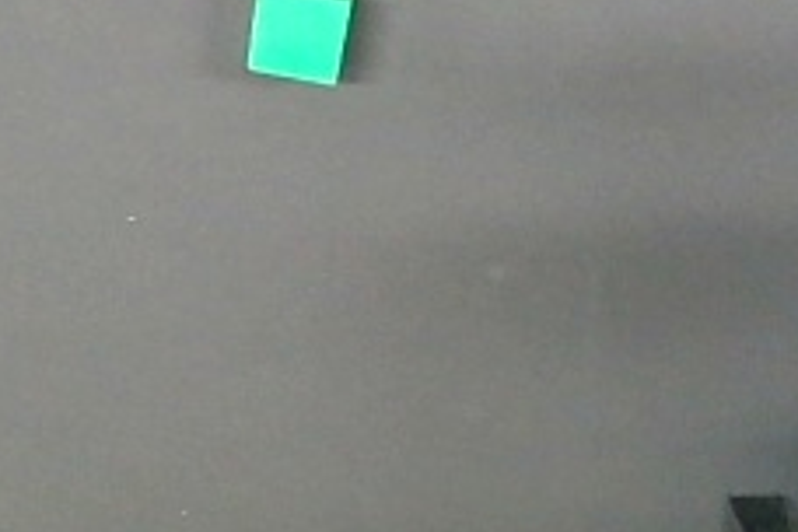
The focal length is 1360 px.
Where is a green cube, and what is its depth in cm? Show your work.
Location: (302, 19)
Endpoints: (252, 18), (345, 35)
Span in the image = sqrt((345 - 252)^2 + (35 - 18)^2) = 95 px
Actual span: about 3.8 cm
Depth = focal length * actual span / span in the image = 1360 * 3.8 / 95 = 54.4 cm
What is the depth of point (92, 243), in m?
0.593
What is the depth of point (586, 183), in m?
0.585
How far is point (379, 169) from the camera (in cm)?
58.4
